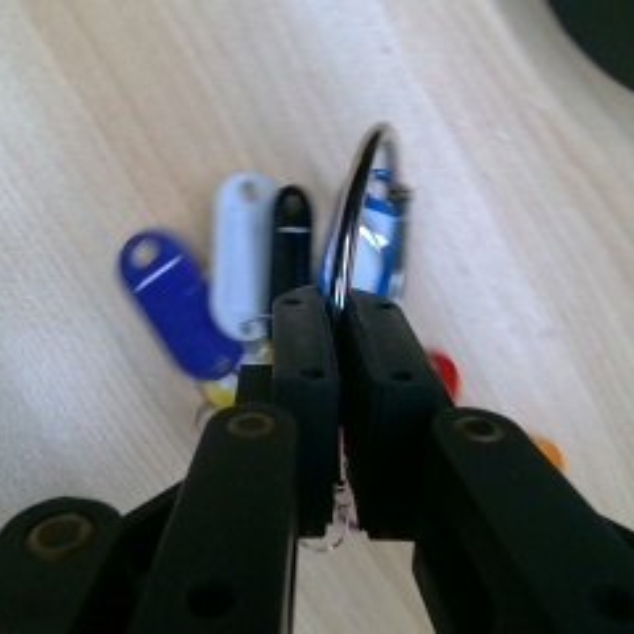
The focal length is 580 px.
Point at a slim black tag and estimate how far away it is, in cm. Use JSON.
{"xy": [294, 239], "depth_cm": 15.7}
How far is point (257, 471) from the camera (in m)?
0.07
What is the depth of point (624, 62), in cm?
17.5
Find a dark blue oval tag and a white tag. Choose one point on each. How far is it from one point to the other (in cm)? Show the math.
Dark blue oval tag: pixel (178, 302), depth ≈ 16.0 cm
White tag: pixel (239, 252), depth ≈ 15.8 cm
Offset in the image plane ≈ 2.2 cm
Depth offset = 16.0 − 15.8 = 0.2 cm
Total distance = √(offset in the image plane² + depth offset²) = √(2.2² + 0.2²) = 2.2 cm
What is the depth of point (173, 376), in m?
0.17
